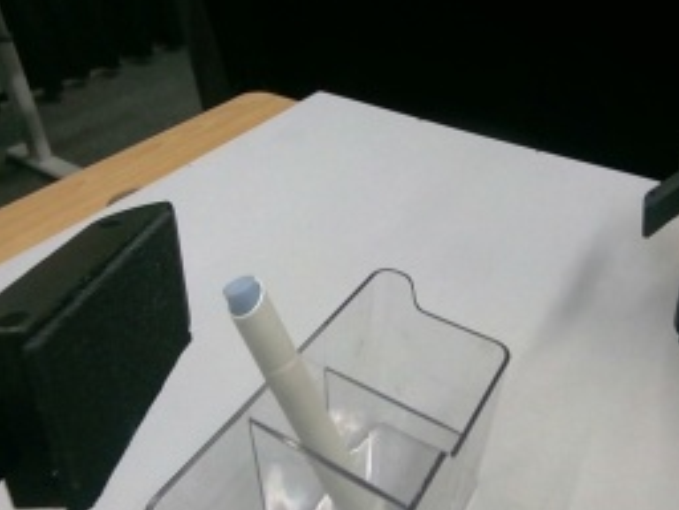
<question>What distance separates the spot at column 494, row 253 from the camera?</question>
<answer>0.412 meters, roughly.</answer>
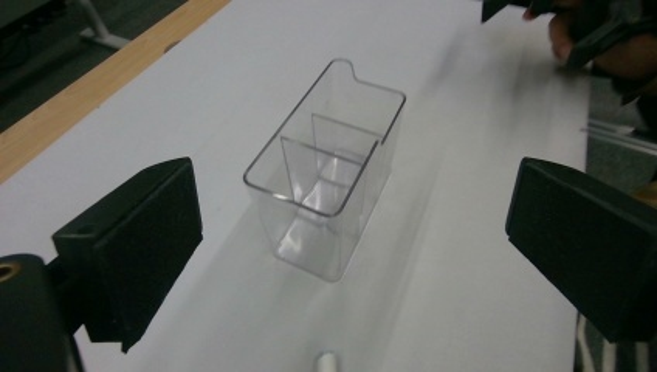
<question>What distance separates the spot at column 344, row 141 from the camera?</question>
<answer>0.263 meters, roughly.</answer>
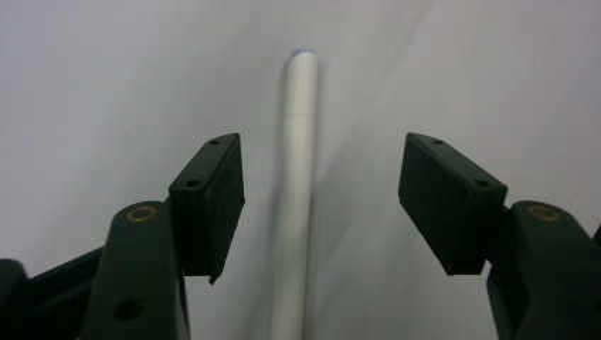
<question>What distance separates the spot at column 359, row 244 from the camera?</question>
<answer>0.134 meters, roughly.</answer>
